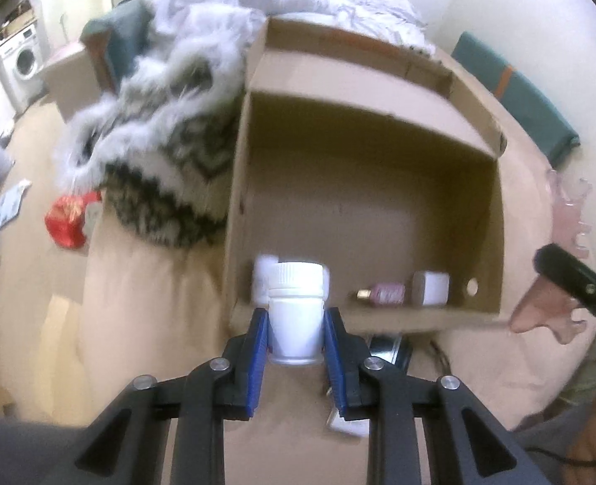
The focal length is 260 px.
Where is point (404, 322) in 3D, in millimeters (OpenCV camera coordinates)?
(97, 73, 214)

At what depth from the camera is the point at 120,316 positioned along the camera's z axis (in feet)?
0.740

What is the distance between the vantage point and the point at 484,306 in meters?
0.238

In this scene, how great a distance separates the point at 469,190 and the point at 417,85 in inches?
6.91

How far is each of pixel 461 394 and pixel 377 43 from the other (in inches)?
15.76

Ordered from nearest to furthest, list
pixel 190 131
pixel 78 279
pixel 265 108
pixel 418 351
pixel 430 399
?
pixel 430 399
pixel 265 108
pixel 190 131
pixel 418 351
pixel 78 279

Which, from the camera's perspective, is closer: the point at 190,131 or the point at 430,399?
the point at 430,399

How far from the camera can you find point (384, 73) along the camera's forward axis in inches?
11.50

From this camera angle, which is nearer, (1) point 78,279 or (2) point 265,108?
(2) point 265,108

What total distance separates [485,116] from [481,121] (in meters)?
0.011

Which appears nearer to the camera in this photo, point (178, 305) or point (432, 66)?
point (178, 305)

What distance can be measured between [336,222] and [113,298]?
274mm

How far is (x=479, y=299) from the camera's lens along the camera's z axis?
249 millimetres

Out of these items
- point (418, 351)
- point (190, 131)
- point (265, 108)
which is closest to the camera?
point (265, 108)

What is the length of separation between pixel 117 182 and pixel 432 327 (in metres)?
0.354

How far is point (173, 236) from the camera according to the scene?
26.9 centimetres

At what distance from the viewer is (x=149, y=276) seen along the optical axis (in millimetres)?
253

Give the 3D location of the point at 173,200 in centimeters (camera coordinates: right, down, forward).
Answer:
(-12.8, -4.4, 24.1)

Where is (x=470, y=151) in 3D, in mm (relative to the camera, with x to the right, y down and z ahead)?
(191, -101, 226)

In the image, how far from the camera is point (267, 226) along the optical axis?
11.02 inches

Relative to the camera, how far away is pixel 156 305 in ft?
0.787

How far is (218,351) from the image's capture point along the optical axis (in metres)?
0.230

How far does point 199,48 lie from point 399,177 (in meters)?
0.288
